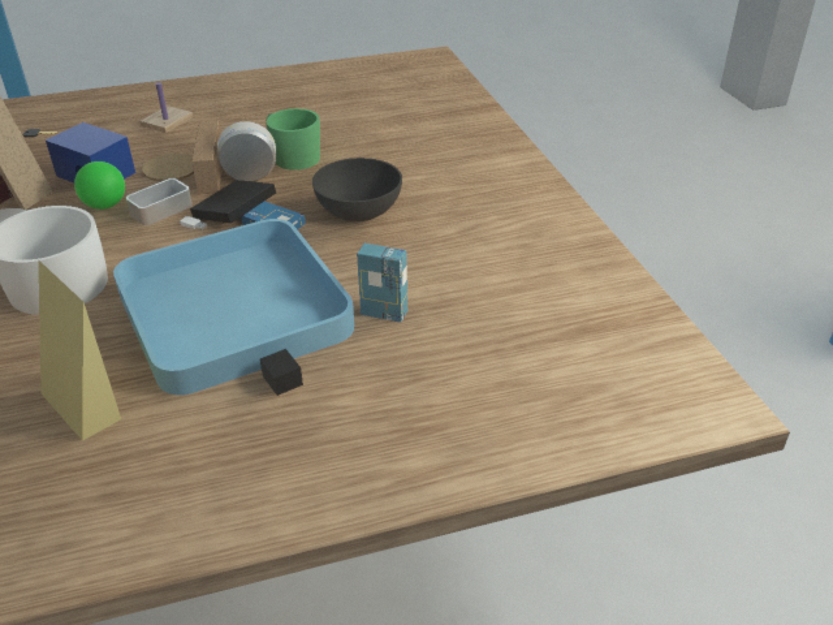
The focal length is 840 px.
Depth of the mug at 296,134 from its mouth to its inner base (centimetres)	6.4
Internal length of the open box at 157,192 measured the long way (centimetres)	7.4
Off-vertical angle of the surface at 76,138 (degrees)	90
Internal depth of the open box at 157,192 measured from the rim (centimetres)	2.5
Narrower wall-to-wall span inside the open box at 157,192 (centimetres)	4.2
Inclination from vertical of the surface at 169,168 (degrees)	90
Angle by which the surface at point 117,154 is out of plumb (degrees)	0
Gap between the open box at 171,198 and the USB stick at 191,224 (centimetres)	2.7
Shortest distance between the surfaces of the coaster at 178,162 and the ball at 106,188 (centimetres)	6.0
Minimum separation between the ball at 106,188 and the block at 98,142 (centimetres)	1.0
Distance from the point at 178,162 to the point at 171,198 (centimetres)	15.1
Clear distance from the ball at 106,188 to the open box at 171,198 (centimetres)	1.4
